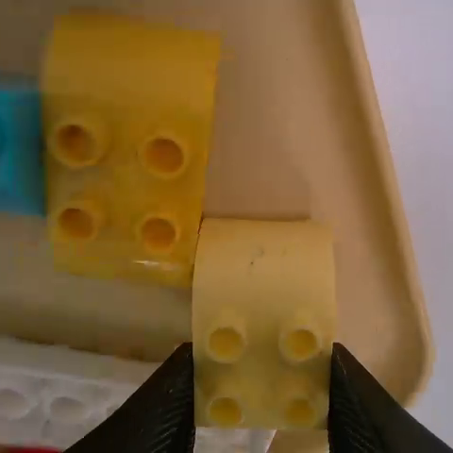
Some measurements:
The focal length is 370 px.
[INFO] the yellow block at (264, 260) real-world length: 49 millimetres
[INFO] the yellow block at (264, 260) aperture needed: 32 millimetres
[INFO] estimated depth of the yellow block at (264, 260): 84 millimetres
